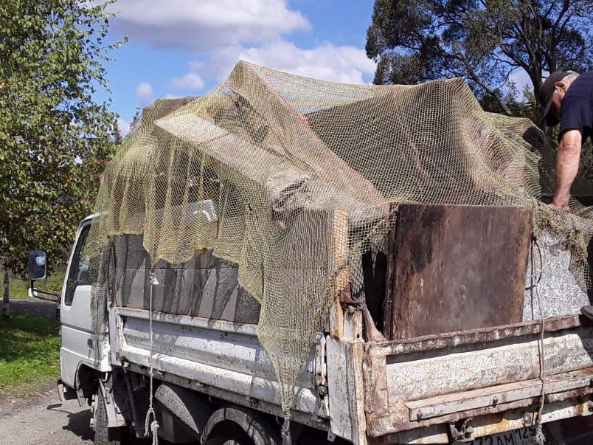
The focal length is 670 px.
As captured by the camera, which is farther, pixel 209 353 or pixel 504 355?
pixel 209 353

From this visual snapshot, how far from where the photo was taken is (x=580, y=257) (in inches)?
131

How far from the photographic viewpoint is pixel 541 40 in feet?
60.2

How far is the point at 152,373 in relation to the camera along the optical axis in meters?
4.49

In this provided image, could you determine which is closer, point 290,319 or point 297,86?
point 290,319

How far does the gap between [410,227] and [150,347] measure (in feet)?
8.19

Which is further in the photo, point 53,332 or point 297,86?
point 53,332

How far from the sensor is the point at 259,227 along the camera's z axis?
121 inches

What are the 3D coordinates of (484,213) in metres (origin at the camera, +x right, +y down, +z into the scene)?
(0.83, -0.04, 2.94)

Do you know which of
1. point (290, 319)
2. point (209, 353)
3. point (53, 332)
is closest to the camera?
point (290, 319)

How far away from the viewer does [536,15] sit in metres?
18.3

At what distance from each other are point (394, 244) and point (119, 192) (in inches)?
101

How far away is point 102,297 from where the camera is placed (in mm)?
5318

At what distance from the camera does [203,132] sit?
3.66 m

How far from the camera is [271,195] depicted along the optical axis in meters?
2.98

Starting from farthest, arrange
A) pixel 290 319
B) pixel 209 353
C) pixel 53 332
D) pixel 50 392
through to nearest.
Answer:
pixel 53 332
pixel 50 392
pixel 209 353
pixel 290 319

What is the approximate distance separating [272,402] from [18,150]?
8.25 metres

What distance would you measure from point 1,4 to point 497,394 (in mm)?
11577

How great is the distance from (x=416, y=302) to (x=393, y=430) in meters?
0.54

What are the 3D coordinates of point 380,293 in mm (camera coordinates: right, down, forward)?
(378, 317, 2988)

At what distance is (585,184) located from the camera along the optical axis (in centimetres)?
385

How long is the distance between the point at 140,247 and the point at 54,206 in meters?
7.54

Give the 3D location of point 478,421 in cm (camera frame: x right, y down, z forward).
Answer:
(77, 85, 283)
